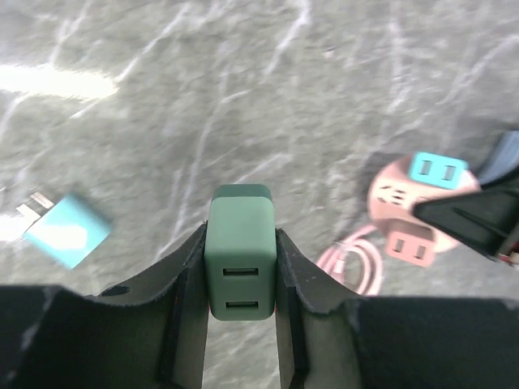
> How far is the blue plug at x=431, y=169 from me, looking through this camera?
280 mm
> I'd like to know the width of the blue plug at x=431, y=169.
27 mm
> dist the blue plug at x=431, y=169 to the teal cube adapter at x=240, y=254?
239 mm
